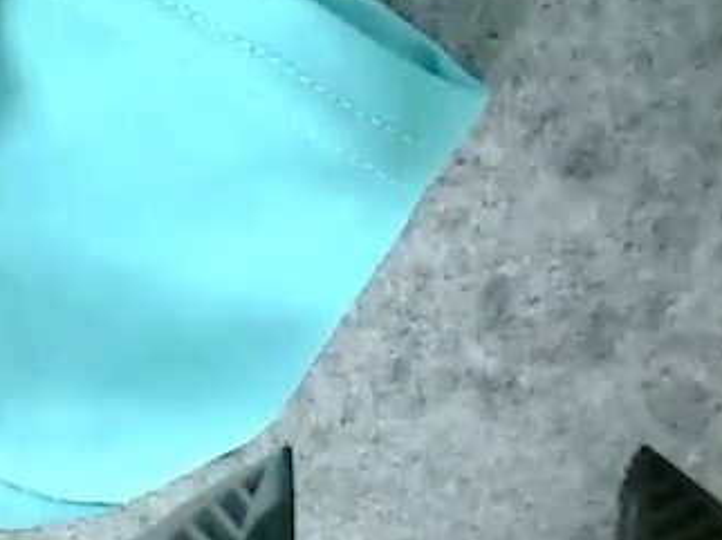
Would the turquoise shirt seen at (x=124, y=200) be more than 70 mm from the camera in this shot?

yes

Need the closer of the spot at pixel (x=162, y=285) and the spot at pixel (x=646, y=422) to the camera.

spot at pixel (x=162, y=285)

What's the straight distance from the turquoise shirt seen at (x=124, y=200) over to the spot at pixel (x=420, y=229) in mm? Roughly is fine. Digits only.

48

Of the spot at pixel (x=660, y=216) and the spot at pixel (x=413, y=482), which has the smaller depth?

spot at pixel (x=660, y=216)

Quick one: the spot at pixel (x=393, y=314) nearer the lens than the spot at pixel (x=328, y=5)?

no

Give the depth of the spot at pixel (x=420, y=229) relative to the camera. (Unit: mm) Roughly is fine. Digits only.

168

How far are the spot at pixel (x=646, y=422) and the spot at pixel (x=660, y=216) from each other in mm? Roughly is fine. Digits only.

45

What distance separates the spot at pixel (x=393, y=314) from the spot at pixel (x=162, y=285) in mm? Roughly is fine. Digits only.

40

